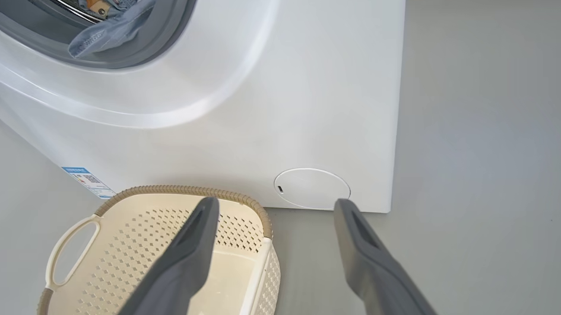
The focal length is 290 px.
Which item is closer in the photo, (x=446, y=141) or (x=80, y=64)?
(x=80, y=64)

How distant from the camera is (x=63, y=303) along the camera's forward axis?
0.358 metres

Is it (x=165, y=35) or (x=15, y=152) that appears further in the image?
(x=15, y=152)

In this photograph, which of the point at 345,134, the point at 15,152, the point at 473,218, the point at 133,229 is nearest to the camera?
the point at 345,134

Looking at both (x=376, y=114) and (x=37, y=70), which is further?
(x=37, y=70)

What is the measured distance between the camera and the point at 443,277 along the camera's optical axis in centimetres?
37.2

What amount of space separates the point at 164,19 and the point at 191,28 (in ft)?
0.083

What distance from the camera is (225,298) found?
0.430 meters

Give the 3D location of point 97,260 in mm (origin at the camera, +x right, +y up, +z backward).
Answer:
(-265, -150, -408)

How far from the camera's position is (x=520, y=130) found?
1.535 ft

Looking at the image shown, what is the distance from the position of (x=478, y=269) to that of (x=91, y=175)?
24.23 inches

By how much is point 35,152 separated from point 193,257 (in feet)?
3.228

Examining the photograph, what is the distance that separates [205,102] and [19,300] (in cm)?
55.7

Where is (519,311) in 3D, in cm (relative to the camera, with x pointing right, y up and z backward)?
(27.0, -17.3, -33.0)

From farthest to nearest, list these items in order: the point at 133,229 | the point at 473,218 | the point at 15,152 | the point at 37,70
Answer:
the point at 15,152 → the point at 133,229 → the point at 473,218 → the point at 37,70

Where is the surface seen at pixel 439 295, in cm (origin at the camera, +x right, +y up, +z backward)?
(19.3, -16.8, -36.0)

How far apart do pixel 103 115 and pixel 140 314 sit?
39.1 centimetres

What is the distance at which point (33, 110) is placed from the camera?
0.394 metres

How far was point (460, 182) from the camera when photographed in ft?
1.452

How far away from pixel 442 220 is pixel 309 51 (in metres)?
0.319

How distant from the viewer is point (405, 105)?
0.557 m

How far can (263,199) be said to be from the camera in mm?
465

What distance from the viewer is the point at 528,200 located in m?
0.402
